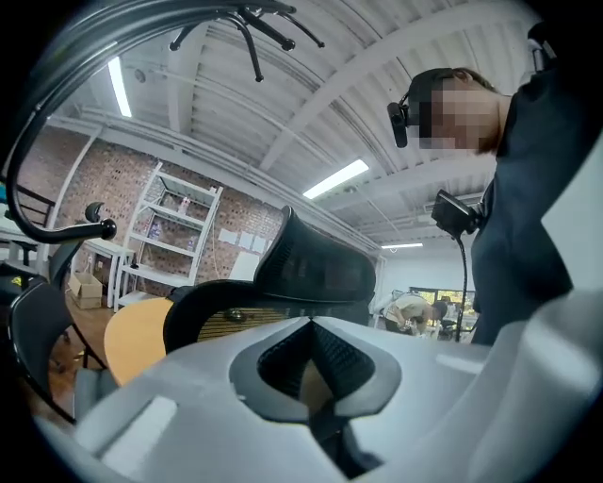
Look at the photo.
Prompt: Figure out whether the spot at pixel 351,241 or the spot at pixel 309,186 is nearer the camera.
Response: The spot at pixel 309,186 sits closer.

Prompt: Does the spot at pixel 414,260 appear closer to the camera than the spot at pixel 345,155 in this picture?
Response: no

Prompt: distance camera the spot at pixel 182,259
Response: The depth is 6.2 feet.

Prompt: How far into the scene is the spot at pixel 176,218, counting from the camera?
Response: It's roughly 5.7 feet from the lens.

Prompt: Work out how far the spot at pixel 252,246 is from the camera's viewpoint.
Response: Roughly 8.7 feet.

